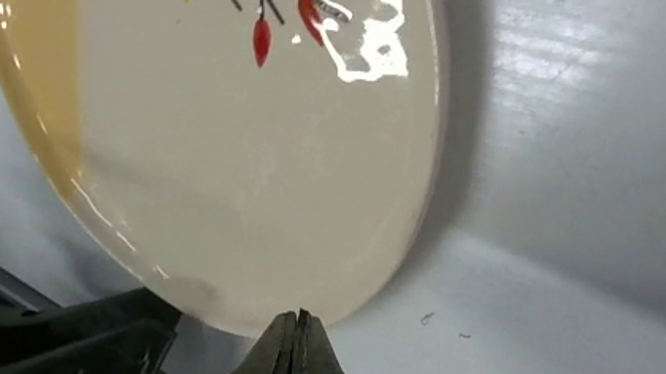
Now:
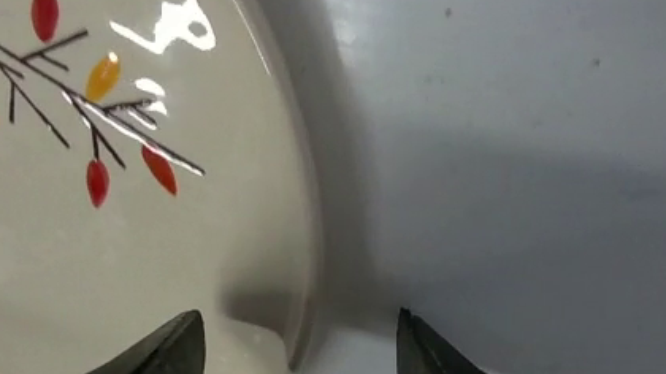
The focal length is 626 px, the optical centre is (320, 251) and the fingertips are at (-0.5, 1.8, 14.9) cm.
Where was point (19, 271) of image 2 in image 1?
[194, 133]
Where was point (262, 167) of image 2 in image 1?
[398, 2]
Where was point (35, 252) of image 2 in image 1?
[207, 114]
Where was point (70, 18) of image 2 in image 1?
out of view
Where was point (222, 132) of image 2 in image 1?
out of view
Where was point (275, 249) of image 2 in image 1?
[409, 90]
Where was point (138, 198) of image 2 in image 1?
[293, 53]
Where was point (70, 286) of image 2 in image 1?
[232, 146]
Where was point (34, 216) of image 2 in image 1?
[208, 77]
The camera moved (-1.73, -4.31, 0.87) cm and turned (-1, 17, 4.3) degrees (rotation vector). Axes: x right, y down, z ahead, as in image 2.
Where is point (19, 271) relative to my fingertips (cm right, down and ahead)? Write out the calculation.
Match in image 1: (194, 133)
Lens distortion: small
Without the rotation = (194, 133) rotated by (1, -17, -4.3) degrees = (-29, 126)
Parallax in y = 126 - 271 = -145 px
Pixels from centre = 126 - 251 = -125 px
Depth = (focal length * move down - pixels from centre * move ahead) / parallax = (626 * (-4.31) - (-125) * 0.87) / (-145) = (-2698.06 - (-108.75)) / (-145) = -2589.31 / (-145) = 17.9 cm
Right of the camera = (x - centre x) * depth / focal length = (19 - 320) * 17.9 / 626 = -8.6 cm
Down from the camera = (y - centre y) * depth / focal length = (271 - 251) * 17.9 / 626 = 0.6 cm
From the fingertips = (right, down, depth) - fingertips = (-8.6, 0.6, 17.9) - (-0.5, 1.8, 14.9) = (-8.1, -1.2, 3.0) cm
If I closed now, would that point be between the fingertips? no
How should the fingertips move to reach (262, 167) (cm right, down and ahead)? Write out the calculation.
Match in image 1: (398, 2)
Lens distortion: small
Without the rotation = (398, 2) rotated by (1, -17, -4.3) degrees = (191, -12)
Parallax in y = -12 - 167 = -179 px
Pixels from centre = -12 - 251 = -263 px
Depth = (focal length * move down - pixels from centre * move ahead) / parallax = (626 * (-4.31) - (-263) * 0.87) / (-179) = (-2698.06 - (-228.81)) / (-179) = -2469.25 / (-179) = 13.8 cm
Right of the camera = (x - centre x) * depth / focal length = (262 - 320) * 13.8 / 626 = -1.3 cm
Down from the camera = (y - centre y) * depth / focal length = (167 - 251) * 13.8 / 626 = -1.9 cm
From the fingertips = (right, down, depth) - fingertips = (-1.3, -1.9, 13.8) - (-0.5, 1.8, 14.9) = (-0.8, -3.7, -1.1) cm
If I closed now, would that point be between the fingertips? no
